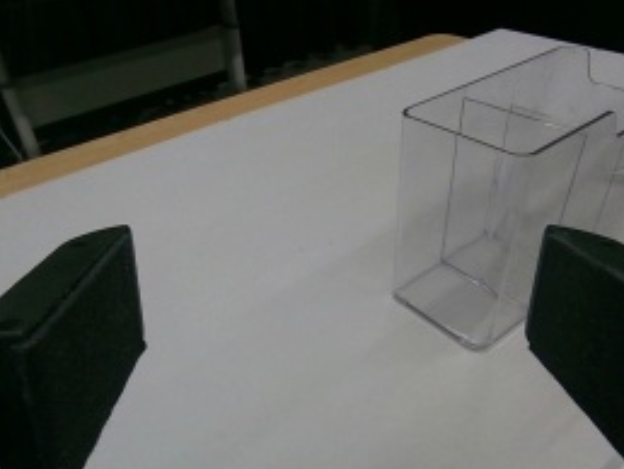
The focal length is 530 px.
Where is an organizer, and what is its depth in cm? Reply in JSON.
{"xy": [509, 153], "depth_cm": 18.9}
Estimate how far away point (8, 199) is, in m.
0.404
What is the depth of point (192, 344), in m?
0.269
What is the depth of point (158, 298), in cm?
30.0
